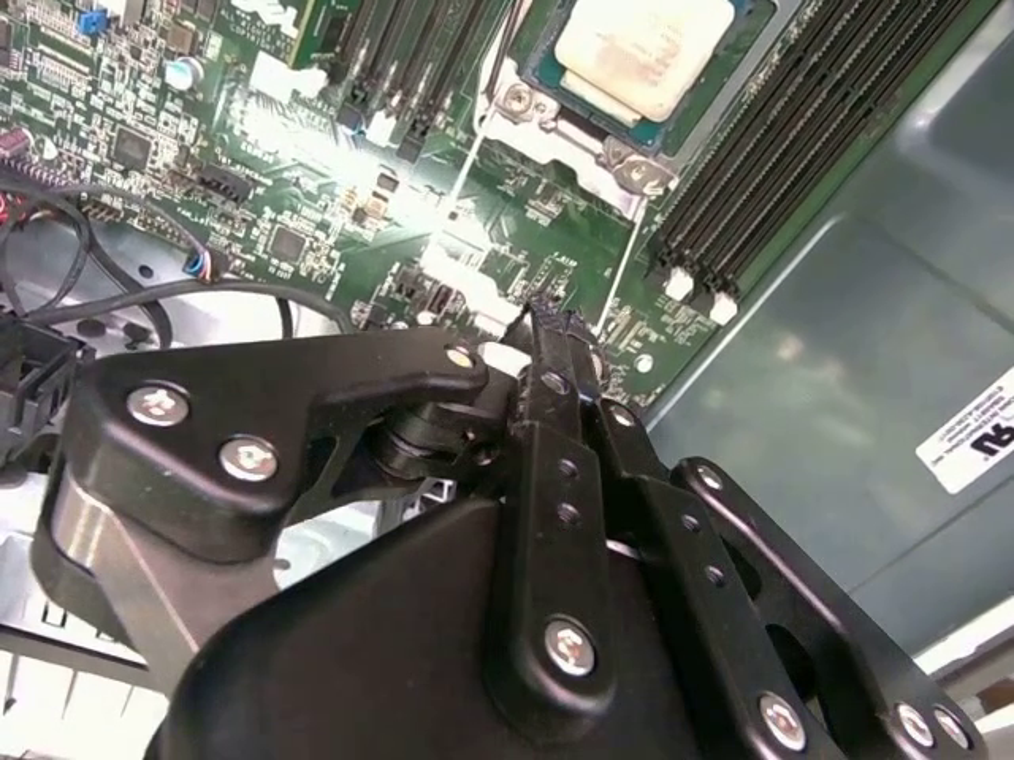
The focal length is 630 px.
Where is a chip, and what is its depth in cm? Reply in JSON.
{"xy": [132, 149], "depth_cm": 21.2}
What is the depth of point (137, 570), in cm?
6.5
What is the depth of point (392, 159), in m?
0.215
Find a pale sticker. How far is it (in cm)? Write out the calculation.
Position in the image: (973, 442)
Opposite edges: (963, 410), (1003, 458)
Span in pixels = √((1003 − 963)² + (458 − 410)²) = 62 px
Physical span ≈ 1.4 cm
Depth = focal length × physical span ÷ span in pixels = 630 × 1.4 ÷ 62 = 14.2 cm
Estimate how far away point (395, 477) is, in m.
0.109
